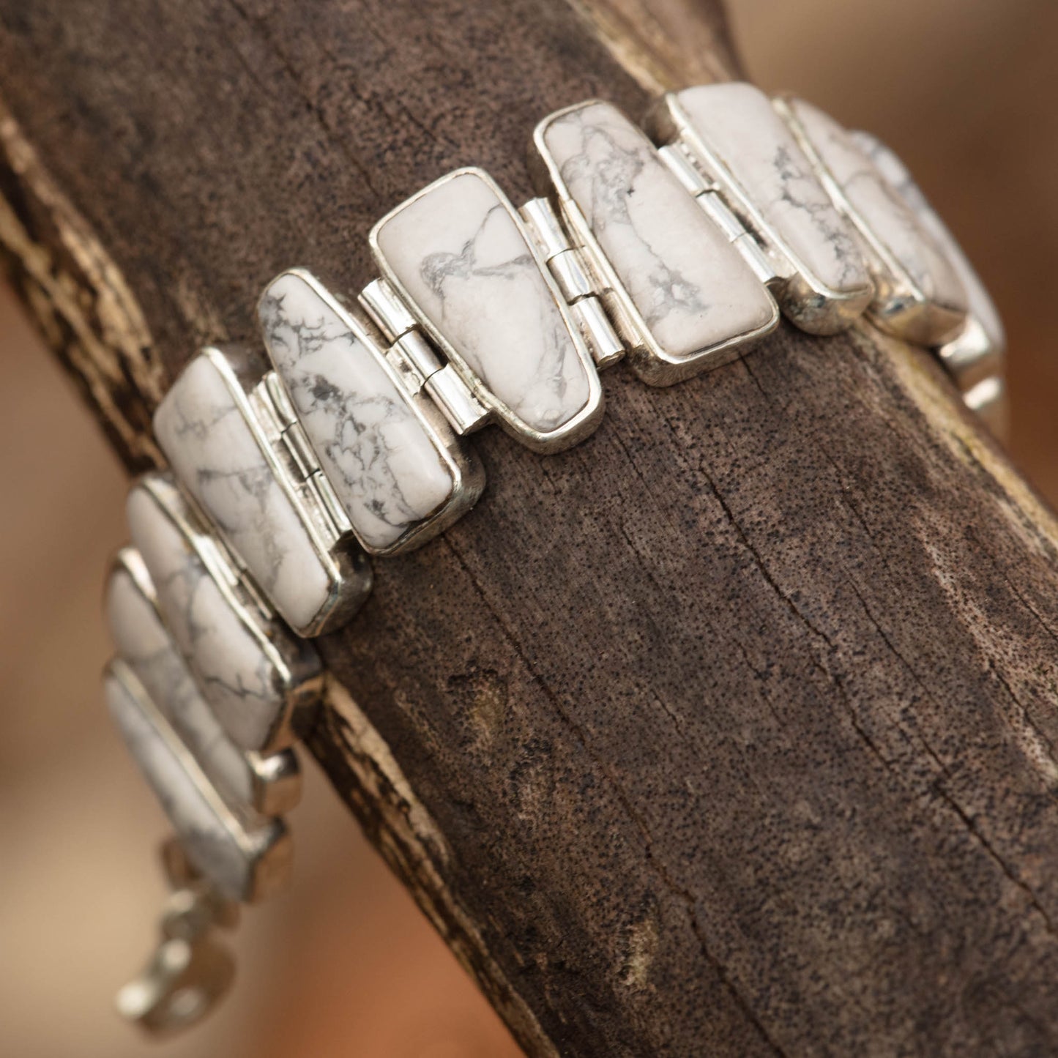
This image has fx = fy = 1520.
Question: How wide must the gripper open to fit around the bracelet @ <447, 375>?
Answer: 2.4 cm

Question: How long is the silver bezel setting @ <613, 288> in actual size?
Answer: 2.2 cm

Question: Quick check: width of the silver bezel setting @ <613, 288>?
Answer: 1.3 cm

Question: Depth to the silver bezel setting @ <613, 288>, please.
Answer: 11.3 cm

Question: What's the straight distance from the bracelet @ <447, 375> over to the silver bezel setting @ <613, 288>?
Answer: 1.4 cm

